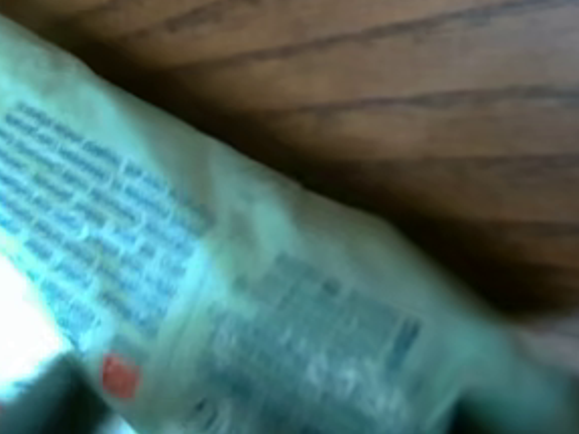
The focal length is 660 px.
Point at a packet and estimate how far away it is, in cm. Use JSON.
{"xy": [279, 342], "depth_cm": 7.5}
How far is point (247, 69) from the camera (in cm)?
9.9
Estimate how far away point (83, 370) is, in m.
0.08
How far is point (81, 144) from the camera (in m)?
0.09
